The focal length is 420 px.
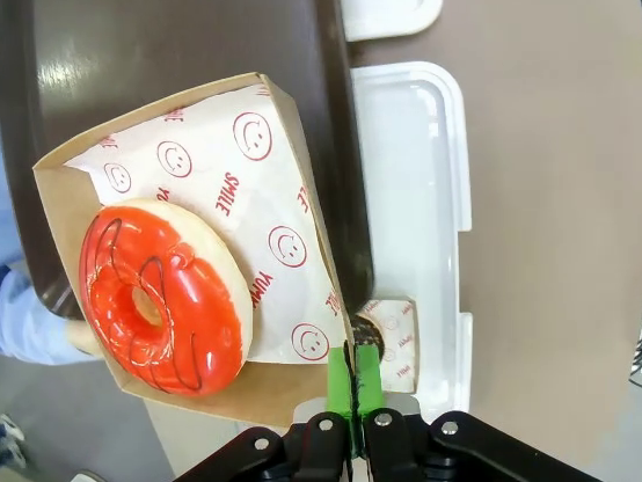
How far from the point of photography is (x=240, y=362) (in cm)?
16.2

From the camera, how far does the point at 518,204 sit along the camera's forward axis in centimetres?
43.8

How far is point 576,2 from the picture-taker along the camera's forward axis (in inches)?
13.96

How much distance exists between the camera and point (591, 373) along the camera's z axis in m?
0.472

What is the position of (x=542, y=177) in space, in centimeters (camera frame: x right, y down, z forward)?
(24.8, -7.2, 42.3)

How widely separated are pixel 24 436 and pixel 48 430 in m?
0.487

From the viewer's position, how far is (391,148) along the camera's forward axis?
1.457 ft

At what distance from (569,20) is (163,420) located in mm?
2195

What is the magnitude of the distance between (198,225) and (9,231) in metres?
0.480

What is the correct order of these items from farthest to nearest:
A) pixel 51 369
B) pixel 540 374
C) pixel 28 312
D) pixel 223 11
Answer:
pixel 51 369 → pixel 540 374 → pixel 28 312 → pixel 223 11

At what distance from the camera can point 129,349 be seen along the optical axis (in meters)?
0.167

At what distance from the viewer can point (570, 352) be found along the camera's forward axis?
0.471m

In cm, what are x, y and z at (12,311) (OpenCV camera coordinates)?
(-36.6, 8.1, 39.9)

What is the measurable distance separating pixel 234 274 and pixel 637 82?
49.0 cm

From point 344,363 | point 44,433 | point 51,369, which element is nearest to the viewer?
point 344,363

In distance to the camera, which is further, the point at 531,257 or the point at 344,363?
the point at 531,257

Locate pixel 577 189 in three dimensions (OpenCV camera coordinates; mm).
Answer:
(293, -60, 416)

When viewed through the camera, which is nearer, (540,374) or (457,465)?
(457,465)

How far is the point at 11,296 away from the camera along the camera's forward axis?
41.4cm

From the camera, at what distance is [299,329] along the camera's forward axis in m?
0.176

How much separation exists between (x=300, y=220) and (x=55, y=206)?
0.132 metres

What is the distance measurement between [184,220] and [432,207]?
35.0 centimetres

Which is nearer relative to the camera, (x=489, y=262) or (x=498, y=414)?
(x=489, y=262)
